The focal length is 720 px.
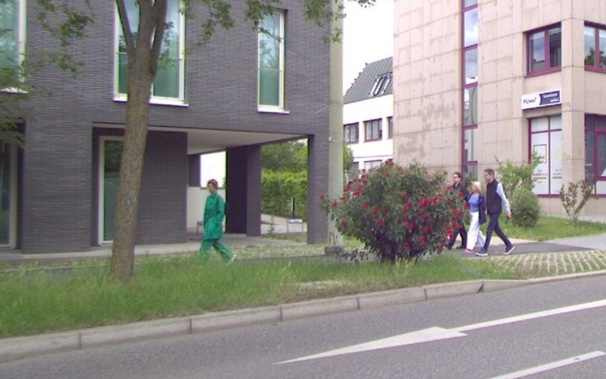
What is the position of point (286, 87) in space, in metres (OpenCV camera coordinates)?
(-0.41, -2.68, 19.80)

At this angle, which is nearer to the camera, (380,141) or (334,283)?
(334,283)

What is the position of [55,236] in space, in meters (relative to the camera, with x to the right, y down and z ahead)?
(-5.40, 1.01, 17.23)

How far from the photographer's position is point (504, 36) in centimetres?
2785

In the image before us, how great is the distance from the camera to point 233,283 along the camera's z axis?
27.8 ft

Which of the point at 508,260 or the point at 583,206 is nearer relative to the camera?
the point at 508,260

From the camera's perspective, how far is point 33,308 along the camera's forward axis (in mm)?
7284

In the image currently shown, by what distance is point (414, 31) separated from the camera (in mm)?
33756

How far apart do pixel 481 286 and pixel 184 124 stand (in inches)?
433

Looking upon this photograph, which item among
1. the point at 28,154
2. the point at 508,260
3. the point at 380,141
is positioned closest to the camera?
the point at 508,260

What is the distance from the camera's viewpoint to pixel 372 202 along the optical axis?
35.8 ft

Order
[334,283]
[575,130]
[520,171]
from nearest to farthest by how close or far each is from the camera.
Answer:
[334,283], [520,171], [575,130]

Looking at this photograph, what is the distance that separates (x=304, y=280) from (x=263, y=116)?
1125 centimetres

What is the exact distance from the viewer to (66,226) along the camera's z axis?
683 inches

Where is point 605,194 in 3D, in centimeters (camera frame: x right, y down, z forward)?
(1139, 22, 2566)

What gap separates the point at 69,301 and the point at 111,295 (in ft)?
1.80

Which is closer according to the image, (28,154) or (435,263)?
(435,263)

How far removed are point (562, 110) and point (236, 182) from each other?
12.0 meters

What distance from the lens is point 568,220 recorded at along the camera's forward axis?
71.3ft

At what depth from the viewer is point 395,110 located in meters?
35.3

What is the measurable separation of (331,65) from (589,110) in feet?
46.7

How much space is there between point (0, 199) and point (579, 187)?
1794cm

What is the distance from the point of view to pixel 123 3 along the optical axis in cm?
938
